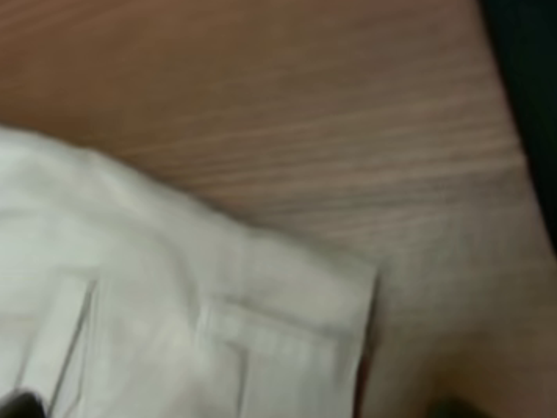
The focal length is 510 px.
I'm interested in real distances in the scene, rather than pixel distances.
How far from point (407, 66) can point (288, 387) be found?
120 mm

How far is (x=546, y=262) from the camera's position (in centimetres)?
16.3

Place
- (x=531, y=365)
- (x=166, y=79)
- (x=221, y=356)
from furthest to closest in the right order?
(x=166, y=79), (x=221, y=356), (x=531, y=365)

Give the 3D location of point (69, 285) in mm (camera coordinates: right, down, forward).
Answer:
(-81, 30, 189)

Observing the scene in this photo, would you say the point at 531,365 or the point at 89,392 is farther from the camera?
the point at 89,392

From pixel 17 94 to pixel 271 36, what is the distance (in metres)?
0.121

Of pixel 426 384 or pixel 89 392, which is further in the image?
pixel 89 392

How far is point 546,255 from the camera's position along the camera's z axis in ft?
0.535

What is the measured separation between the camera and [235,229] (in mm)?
188

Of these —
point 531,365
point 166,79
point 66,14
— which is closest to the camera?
point 531,365

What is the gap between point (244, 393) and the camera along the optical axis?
0.567ft

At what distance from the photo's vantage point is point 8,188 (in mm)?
199

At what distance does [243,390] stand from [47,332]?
3.13 inches

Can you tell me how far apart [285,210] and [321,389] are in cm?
6.3

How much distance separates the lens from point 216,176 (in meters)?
0.195

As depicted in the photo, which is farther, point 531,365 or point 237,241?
point 237,241

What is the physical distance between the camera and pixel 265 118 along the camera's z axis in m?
0.196

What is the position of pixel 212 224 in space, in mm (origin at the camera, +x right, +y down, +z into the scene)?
(-25, 6, 190)

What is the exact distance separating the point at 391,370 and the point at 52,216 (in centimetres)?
13.8

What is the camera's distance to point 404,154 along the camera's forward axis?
181 mm

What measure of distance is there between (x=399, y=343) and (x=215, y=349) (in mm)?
63

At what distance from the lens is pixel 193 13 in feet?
0.707

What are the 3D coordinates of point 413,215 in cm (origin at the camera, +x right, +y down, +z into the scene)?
(4.5, 0.2, 17.5)
